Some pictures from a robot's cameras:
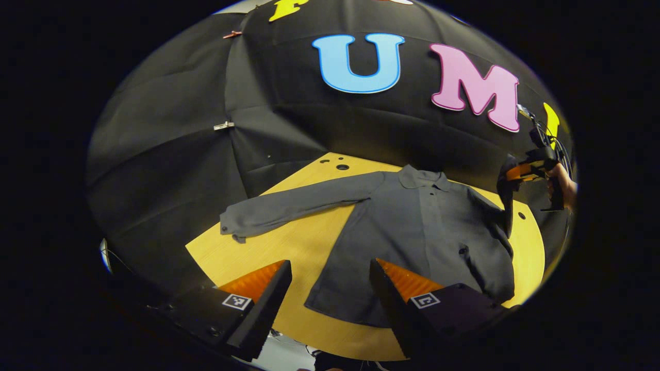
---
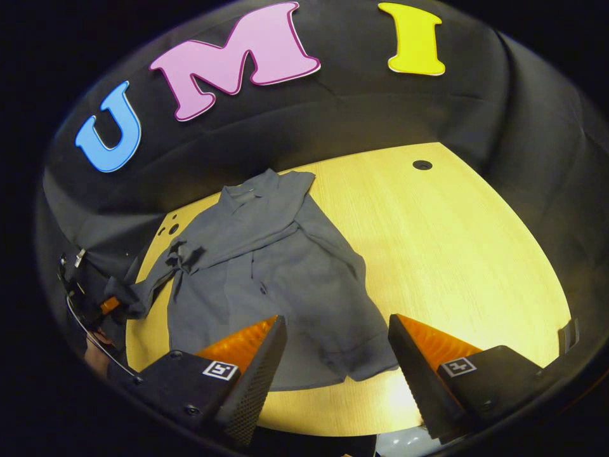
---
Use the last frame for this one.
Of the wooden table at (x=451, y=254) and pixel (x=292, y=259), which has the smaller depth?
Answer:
wooden table at (x=451, y=254)
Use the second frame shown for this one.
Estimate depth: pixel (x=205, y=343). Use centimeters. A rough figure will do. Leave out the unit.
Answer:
30
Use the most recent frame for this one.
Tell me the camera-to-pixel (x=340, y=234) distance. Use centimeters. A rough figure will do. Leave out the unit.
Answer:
37
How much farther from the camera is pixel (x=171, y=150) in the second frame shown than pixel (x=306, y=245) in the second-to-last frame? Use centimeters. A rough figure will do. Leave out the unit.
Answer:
13
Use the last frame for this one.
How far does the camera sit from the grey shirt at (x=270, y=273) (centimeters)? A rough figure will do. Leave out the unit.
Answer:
35
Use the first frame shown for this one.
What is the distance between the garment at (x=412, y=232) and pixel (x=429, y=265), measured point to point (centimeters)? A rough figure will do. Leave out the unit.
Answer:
11
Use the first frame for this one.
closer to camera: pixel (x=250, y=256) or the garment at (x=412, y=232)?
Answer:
pixel (x=250, y=256)
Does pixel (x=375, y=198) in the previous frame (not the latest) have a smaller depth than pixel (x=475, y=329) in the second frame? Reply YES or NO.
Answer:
NO
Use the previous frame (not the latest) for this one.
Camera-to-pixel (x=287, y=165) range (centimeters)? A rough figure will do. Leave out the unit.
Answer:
85
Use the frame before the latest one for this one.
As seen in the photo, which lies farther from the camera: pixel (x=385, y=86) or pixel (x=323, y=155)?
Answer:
pixel (x=323, y=155)
